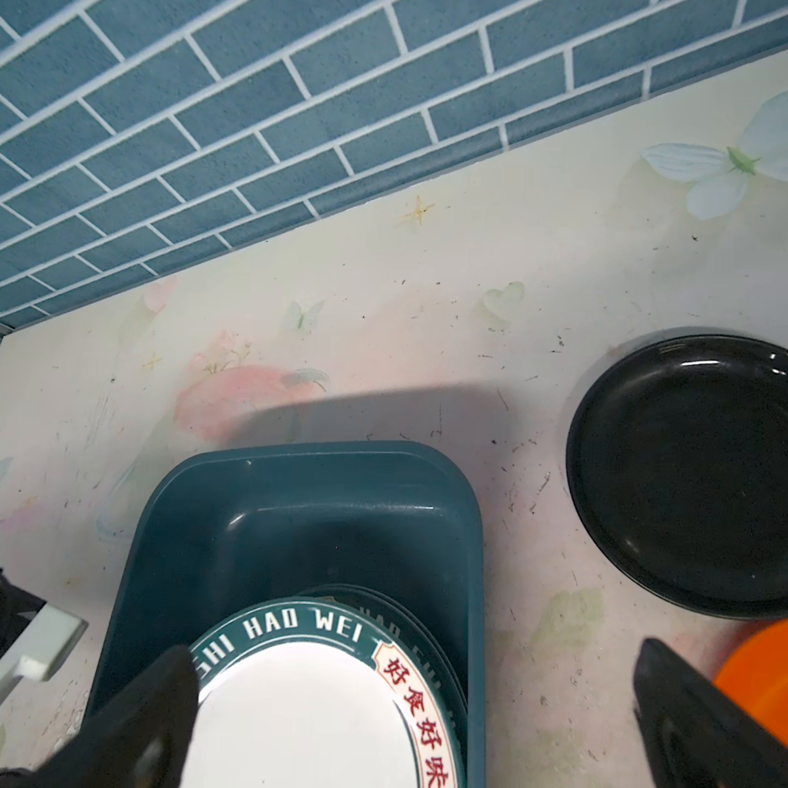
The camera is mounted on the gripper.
Prompt: relative to the lettered plate @ column 320, row 701, is the black plate @ column 732, row 480 down or up in the photo
Response: up

Prompt: What camera-frame translation would place the black plate @ column 732, row 480 exactly where the dark teal plastic bin @ column 272, row 521 is (left/right, up/down, forward/back)? Roughly is fine.
Response: 295mm to the left, 46mm down and 101mm forward

Prompt: With the lettered plate @ column 320, row 701 as reference, answer right or left: where is the black plate @ column 732, row 480 in the image?
Response: right

